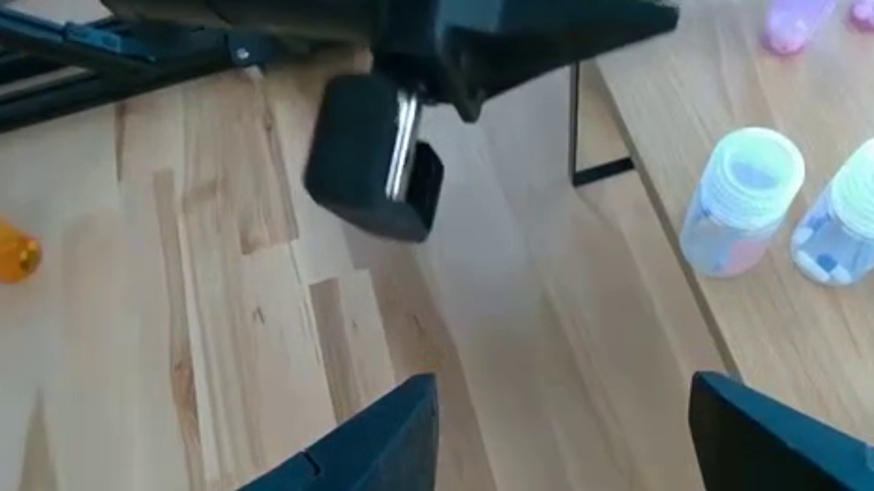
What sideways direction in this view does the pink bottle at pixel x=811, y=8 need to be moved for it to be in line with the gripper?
Left
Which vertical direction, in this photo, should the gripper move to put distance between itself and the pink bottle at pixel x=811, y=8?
Down
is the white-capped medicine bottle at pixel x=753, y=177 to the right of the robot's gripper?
Yes
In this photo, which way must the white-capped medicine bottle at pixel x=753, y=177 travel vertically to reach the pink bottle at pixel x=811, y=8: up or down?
Up
